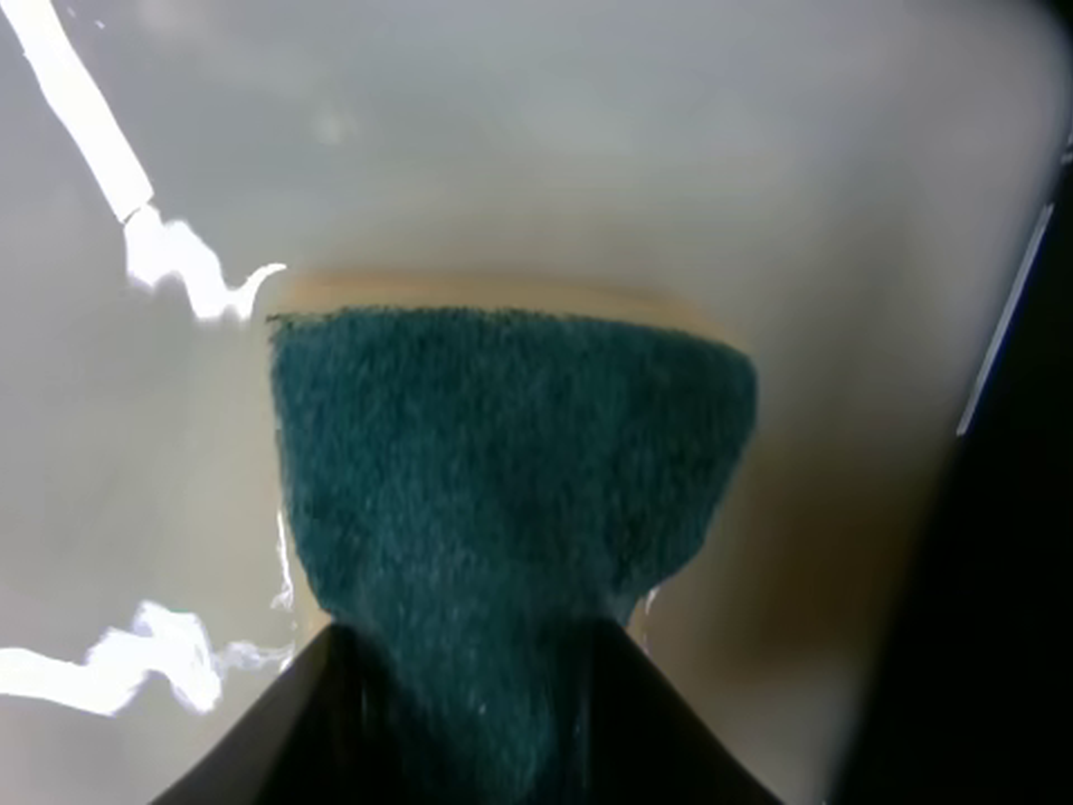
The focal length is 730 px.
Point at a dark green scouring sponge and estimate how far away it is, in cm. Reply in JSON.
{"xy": [510, 443], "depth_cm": 7.6}
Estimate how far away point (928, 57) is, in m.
0.102
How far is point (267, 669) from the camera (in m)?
0.110
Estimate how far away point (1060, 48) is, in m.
0.101
